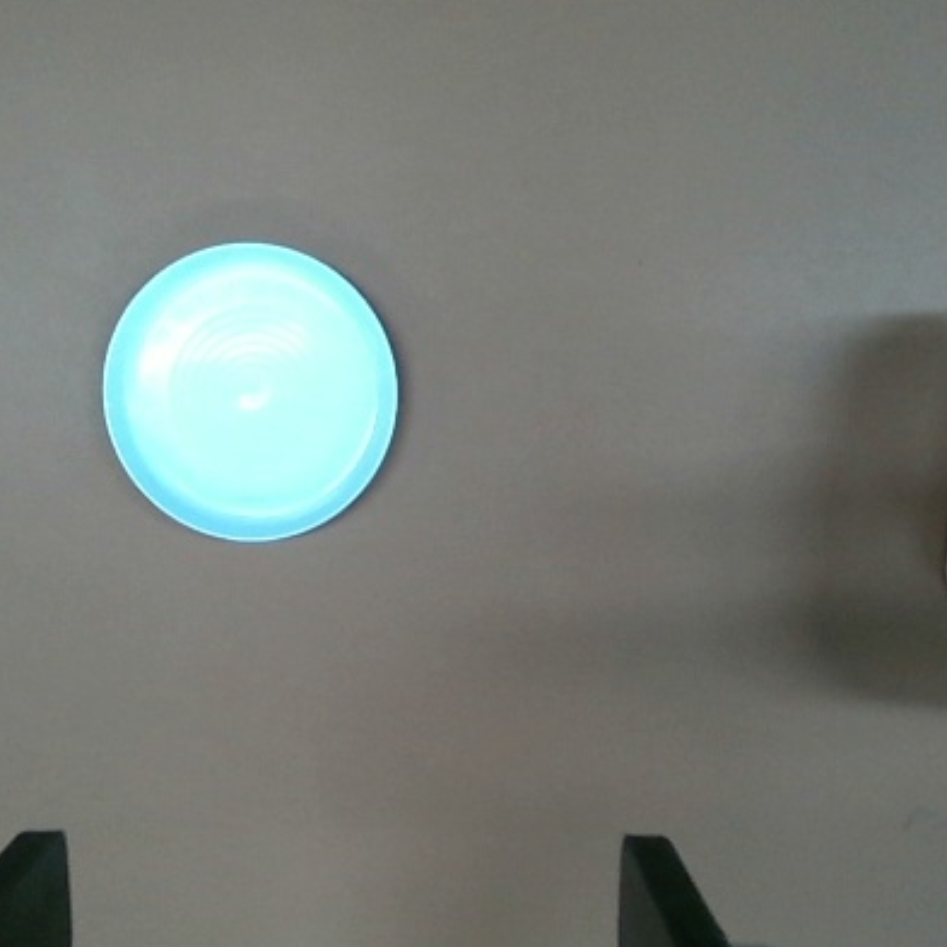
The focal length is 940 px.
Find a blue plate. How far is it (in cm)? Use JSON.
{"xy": [251, 389], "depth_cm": 59.8}
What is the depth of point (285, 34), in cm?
57.3
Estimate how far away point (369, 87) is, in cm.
57.7
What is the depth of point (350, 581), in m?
0.62
